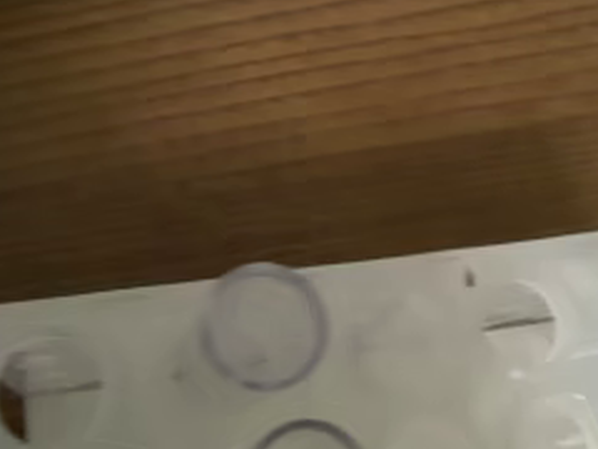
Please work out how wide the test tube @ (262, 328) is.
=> 0.022 metres
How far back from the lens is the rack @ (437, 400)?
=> 0.146 metres
